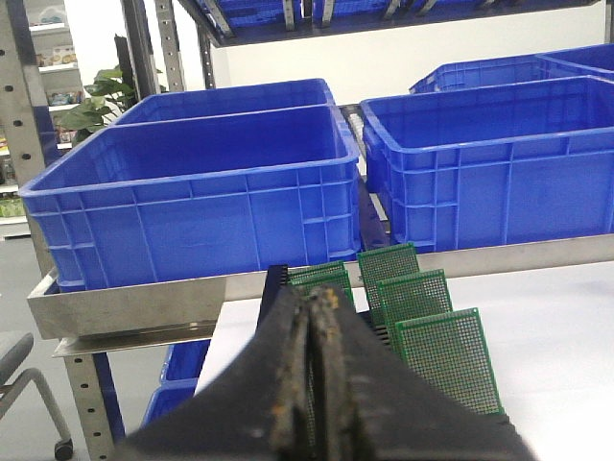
(1) Depth check: which is nearer the camera, pixel <239, 215> or pixel <402, 246>?
Solution: pixel <402, 246>
(2) Can you tell how far pixel <65, 215> is from the camera, in centimetres?
Solution: 58.0cm
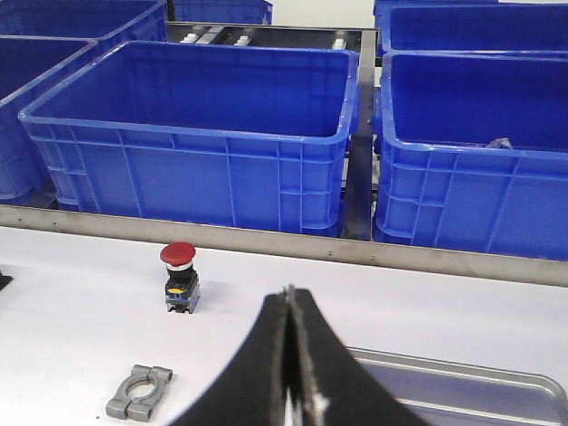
(3) Depth check: which is nearer the camera, pixel <306, 70> or pixel <80, 149>?
Solution: pixel <80, 149>
(4) Can you tell how far pixel <295, 167> is from the camera, in centimetres?
Solution: 53.8cm
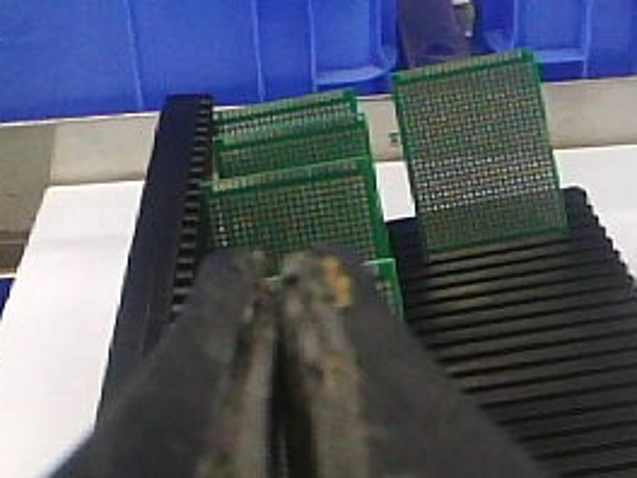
(5) Depth check: which is nearer the camera, pixel <616, 471> or pixel <295, 155>?
Solution: pixel <616, 471>
(6) Can you tell how far pixel <515, 315> is from the camera, in centimetres?
Solution: 44.1cm
